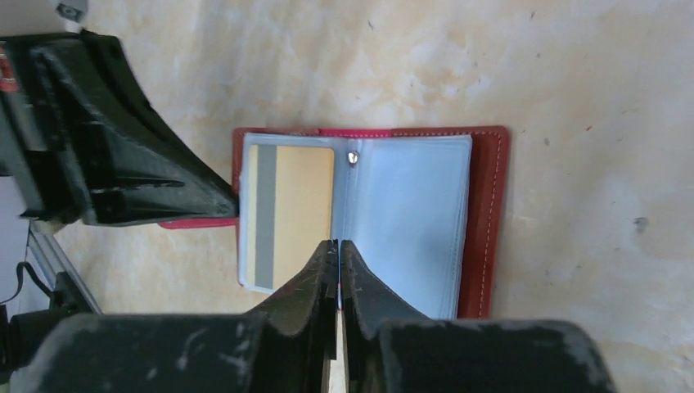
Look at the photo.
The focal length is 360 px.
[request] Compare the spot at pixel (320, 186) with the spot at pixel (493, 35): which one is closer to the camera? Tell me briefly.
[reply] The spot at pixel (493, 35) is nearer the lens.
[request] Report the depth value at the spot at pixel (391, 168). Tell me briefly.
[reply] It's about 18.1 centimeters away.
[request] If you stretched a string from the spot at pixel (493, 35) straight to the spot at pixel (343, 105), how long would it be? Tell me briefly.
[reply] I'd say 8.7 centimeters.
[request] Estimate how far from the lens the spot at pixel (87, 180) is. Tell me briefly.
[reply] The camera is 19.2 centimeters from the spot at pixel (87, 180).
[request] distance camera the spot at pixel (538, 109)
Tell me briefly.
[reply] I'd say 14.7 centimeters.
[request] please estimate depth for the spot at pixel (343, 105)
Tell me briefly.
[reply] Somewhere near 20.9 centimeters.
[request] Tell me the distance from the viewpoint to the spot at pixel (497, 74). Tell me briefly.
[reply] Depth: 15.7 centimeters.
